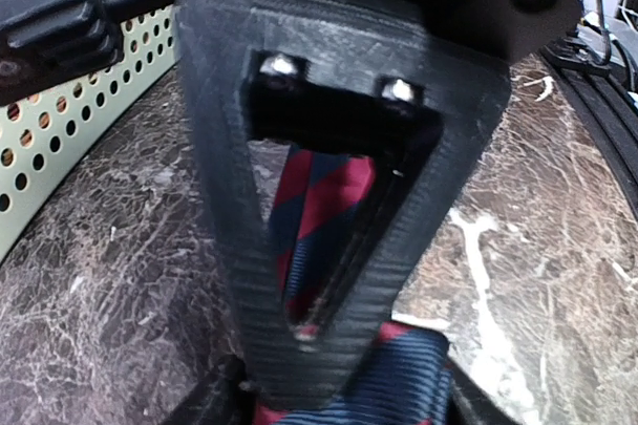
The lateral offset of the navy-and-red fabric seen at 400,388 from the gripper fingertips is 0.5 inches right.
